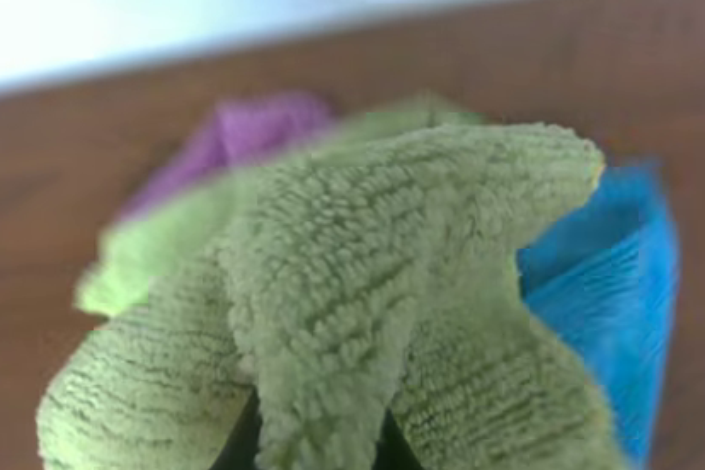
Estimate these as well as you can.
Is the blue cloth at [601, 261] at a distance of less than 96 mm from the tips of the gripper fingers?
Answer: Nope.
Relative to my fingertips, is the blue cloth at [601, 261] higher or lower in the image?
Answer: Higher.
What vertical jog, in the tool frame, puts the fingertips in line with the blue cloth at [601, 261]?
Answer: 62 mm down.
